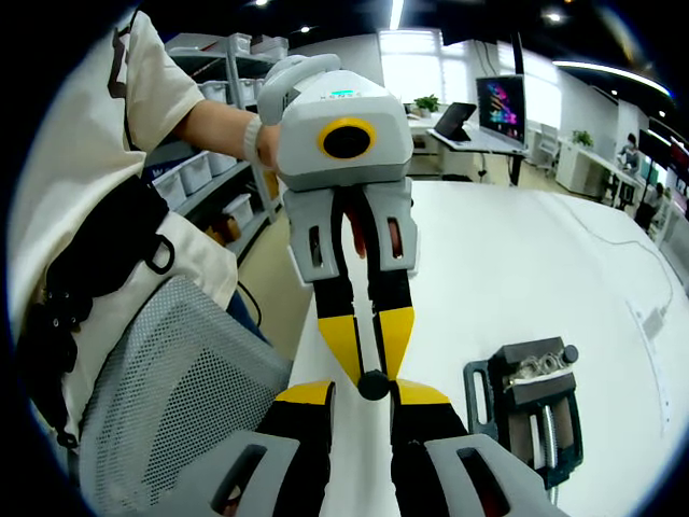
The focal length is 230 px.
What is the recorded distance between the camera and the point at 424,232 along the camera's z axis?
388 millimetres

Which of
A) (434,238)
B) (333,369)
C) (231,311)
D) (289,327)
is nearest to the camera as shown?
(333,369)

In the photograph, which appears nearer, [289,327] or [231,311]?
[231,311]

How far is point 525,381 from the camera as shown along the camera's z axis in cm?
13.9

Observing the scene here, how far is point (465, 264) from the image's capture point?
1.039ft

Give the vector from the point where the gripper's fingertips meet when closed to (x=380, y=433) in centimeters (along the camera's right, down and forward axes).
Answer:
(1.7, 8.3, 4.5)

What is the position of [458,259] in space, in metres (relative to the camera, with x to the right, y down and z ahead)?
(0.155, -0.023, 0.326)

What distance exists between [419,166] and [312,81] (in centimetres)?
342.0

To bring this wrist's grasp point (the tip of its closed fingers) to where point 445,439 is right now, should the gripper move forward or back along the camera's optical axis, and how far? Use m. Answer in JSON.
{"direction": "back", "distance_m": 0.069}

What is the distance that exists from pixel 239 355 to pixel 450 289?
0.867 ft

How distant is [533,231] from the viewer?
0.359 m

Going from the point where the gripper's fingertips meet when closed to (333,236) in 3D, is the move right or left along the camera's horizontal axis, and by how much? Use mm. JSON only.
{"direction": "left", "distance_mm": 19}

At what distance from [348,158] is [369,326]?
0.196 metres

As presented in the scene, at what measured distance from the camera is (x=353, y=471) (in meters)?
0.145

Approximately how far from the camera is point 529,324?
22.4 cm

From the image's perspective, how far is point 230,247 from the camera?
159.7 centimetres

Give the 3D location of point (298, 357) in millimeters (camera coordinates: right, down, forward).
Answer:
(-66, 94, 241)

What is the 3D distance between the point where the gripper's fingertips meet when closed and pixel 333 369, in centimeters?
11.1

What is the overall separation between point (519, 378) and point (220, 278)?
306 millimetres

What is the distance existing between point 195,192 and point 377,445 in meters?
1.539

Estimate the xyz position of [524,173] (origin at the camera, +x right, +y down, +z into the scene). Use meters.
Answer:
(2.728, -1.635, 2.710)

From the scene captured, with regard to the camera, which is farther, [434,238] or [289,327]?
[289,327]

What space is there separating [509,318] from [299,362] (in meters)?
0.259

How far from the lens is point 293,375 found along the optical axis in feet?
0.738

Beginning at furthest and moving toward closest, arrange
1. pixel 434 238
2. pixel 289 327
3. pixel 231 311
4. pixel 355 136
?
1. pixel 289 327
2. pixel 434 238
3. pixel 231 311
4. pixel 355 136

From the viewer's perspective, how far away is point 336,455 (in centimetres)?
15.8
